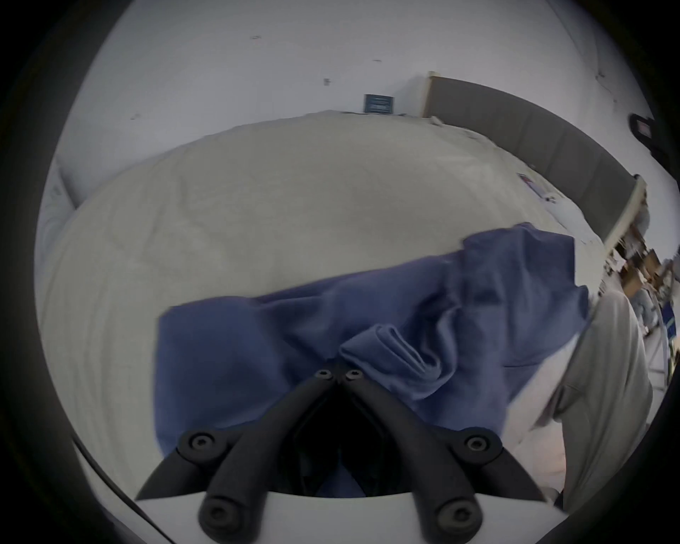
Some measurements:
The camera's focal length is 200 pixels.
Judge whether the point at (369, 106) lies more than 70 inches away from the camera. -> no
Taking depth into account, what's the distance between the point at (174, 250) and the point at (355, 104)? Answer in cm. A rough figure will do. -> 112
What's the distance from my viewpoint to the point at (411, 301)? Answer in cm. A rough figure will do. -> 13
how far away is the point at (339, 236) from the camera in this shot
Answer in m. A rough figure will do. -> 0.20
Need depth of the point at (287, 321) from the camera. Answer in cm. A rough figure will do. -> 12
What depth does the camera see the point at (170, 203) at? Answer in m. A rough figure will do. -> 0.23
